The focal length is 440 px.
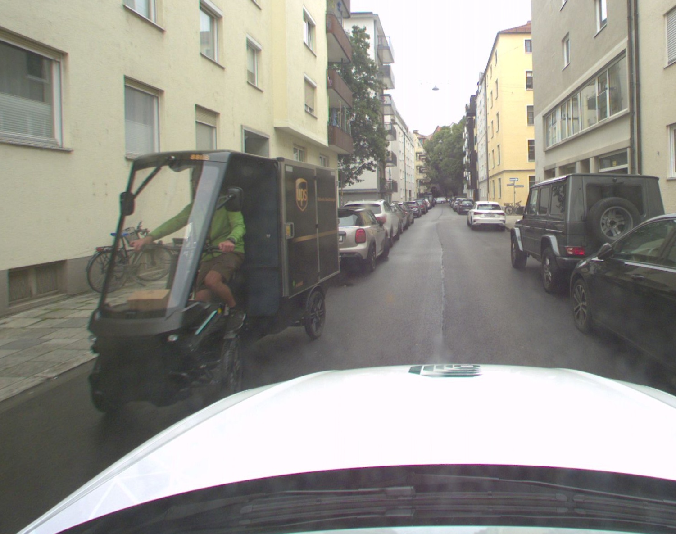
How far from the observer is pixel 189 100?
36.0 ft

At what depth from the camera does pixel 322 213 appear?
5370 millimetres

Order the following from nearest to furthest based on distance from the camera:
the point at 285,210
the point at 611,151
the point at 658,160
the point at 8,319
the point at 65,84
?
the point at 285,210 < the point at 8,319 < the point at 65,84 < the point at 658,160 < the point at 611,151

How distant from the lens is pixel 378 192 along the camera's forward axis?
42.2 m

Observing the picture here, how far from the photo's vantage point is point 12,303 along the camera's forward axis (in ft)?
24.0

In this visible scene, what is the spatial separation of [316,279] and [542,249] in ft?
14.2

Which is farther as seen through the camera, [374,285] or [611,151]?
[611,151]

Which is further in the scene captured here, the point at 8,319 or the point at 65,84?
the point at 65,84

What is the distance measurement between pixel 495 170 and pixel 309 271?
4297 centimetres

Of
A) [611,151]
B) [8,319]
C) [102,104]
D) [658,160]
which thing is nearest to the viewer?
[8,319]

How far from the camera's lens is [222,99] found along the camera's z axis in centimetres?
1245

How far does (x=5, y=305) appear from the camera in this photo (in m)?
7.14

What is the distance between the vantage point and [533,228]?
7.99 metres

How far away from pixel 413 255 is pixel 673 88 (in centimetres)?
779

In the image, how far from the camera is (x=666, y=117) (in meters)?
8.93

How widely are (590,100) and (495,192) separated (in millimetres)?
26123

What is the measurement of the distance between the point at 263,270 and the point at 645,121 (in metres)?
11.2

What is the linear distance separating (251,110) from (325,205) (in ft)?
33.0

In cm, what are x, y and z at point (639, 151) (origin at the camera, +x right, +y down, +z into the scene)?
(826, -301, 1024)

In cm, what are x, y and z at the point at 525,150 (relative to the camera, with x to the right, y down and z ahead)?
(1701, -1022, 3621)

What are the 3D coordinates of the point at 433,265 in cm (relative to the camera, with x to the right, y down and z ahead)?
(225, -1, 1003)

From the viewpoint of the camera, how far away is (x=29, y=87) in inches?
302

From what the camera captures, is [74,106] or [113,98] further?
[113,98]
